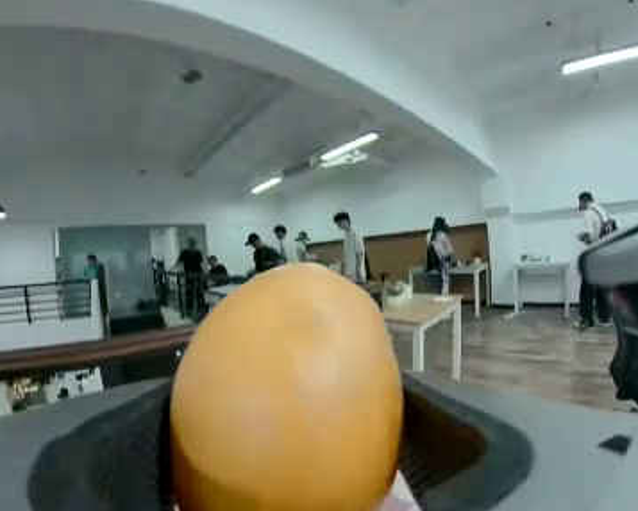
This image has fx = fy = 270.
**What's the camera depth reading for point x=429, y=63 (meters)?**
2.29 meters

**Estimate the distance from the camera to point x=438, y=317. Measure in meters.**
1.74 meters

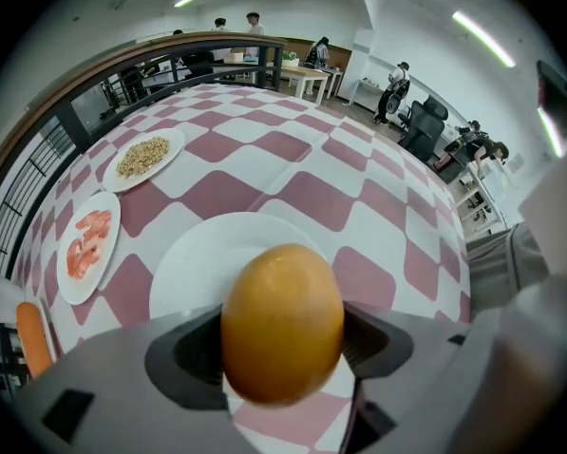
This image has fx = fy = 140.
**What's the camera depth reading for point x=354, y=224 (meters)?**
0.16 meters

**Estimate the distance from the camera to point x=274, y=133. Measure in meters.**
0.23 meters

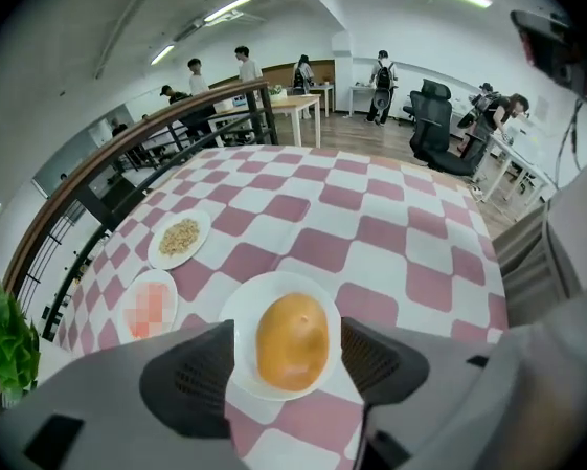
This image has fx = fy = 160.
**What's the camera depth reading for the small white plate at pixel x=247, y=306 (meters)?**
0.19 meters

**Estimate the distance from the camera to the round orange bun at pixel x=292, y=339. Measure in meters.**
0.12 meters

